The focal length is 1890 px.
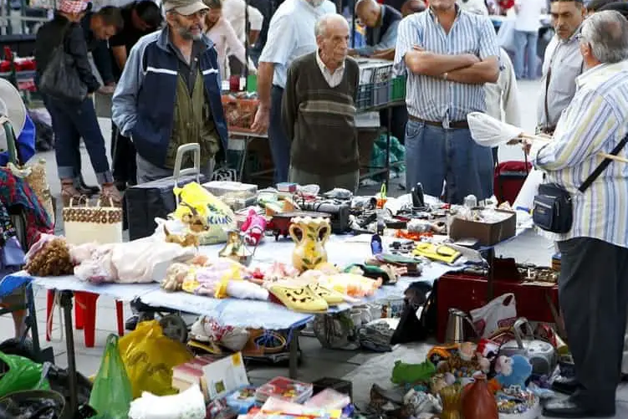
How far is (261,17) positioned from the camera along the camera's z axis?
75.2ft

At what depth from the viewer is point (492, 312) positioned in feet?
32.6

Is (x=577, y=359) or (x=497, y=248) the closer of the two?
(x=577, y=359)

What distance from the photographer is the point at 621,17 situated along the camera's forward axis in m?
8.19

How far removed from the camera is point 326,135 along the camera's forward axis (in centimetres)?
1172

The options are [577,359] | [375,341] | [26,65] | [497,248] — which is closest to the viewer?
[577,359]

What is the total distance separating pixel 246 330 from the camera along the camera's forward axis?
9.69 m

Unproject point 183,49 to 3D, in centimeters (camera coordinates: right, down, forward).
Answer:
(-76, -93, 1098)

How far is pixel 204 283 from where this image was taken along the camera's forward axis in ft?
24.4

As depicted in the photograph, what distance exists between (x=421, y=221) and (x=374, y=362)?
1.03m

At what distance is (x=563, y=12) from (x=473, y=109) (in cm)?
80

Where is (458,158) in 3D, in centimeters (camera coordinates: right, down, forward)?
(88, -31, 1152)

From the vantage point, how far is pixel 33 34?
23405 millimetres

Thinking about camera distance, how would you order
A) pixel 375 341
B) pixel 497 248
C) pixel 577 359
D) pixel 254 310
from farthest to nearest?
1. pixel 497 248
2. pixel 375 341
3. pixel 577 359
4. pixel 254 310

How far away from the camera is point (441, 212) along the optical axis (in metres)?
9.70

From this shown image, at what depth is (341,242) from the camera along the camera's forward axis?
29.2 feet

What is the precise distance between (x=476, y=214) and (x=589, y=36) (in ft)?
3.92

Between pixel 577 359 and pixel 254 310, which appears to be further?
pixel 577 359

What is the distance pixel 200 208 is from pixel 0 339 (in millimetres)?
2571

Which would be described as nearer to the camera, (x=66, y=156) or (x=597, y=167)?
(x=597, y=167)

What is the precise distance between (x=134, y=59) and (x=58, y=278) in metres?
3.45

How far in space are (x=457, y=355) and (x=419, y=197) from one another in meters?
1.13

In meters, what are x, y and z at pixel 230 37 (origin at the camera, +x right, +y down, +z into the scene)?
(-0.78, -1.60, 17.56)
